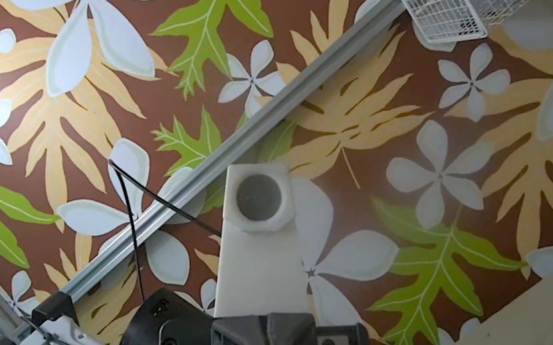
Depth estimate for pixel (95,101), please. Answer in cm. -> Estimated at 65.6 centimetres.
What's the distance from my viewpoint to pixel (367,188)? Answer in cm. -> About 67.5 centimetres from the camera.
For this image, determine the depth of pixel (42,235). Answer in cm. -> Looks like 67.6 centimetres.
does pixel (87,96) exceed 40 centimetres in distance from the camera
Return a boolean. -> True
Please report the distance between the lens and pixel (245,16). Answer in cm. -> That's 64.6 centimetres.
